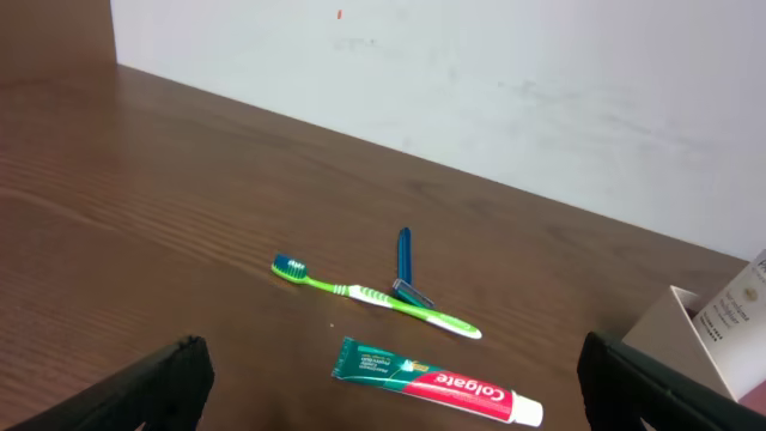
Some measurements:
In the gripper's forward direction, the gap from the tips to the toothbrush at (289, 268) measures 0.205 m.
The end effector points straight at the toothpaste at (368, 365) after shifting 0.012 m to the left and 0.138 m down.
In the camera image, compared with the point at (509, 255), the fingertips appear lower.
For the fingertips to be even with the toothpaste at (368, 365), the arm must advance 0.125 m.
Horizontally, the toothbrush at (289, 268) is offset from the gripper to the left.
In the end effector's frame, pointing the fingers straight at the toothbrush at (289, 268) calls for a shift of 0.081 m to the left and 0.112 m down.
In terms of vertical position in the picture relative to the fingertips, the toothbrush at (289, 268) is further up.
